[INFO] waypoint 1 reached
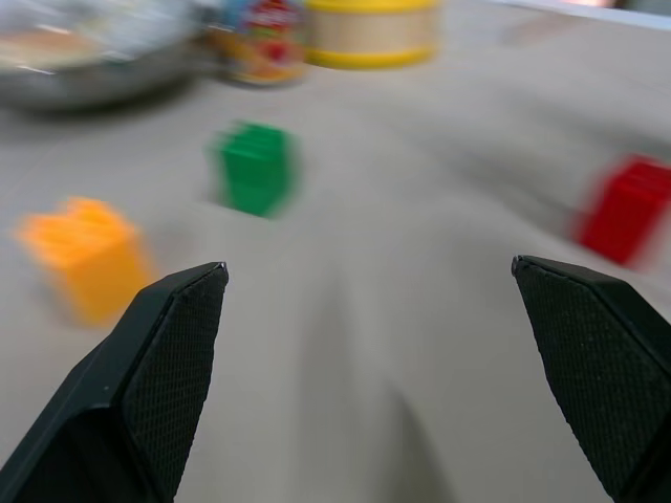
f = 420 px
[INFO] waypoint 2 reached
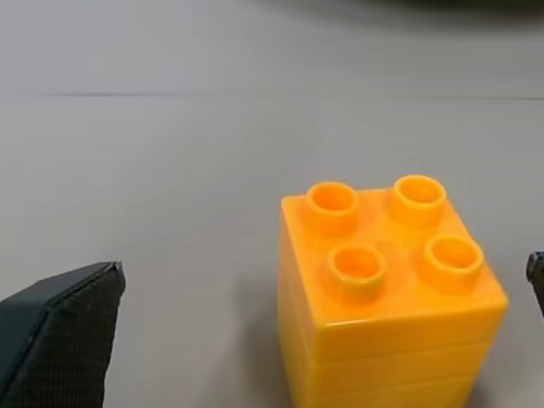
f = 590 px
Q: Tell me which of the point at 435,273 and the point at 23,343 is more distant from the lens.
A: the point at 435,273
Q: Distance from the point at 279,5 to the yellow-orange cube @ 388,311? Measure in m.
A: about 0.224 m
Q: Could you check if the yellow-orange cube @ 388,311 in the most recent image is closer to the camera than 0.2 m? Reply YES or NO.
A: YES
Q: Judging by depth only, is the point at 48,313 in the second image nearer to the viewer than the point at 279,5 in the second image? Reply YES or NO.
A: YES
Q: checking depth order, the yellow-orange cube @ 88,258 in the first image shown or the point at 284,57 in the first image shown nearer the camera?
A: the yellow-orange cube @ 88,258 in the first image shown
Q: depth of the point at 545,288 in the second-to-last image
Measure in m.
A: about 0.088 m
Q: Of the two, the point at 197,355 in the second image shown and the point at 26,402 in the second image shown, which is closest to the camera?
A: the point at 26,402 in the second image shown
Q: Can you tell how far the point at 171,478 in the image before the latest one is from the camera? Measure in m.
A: about 0.067 m
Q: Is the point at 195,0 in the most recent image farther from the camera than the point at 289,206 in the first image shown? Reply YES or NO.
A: YES
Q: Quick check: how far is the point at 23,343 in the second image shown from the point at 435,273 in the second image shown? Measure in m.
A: about 0.061 m
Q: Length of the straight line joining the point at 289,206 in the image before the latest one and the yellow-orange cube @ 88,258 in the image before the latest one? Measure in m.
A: about 0.105 m
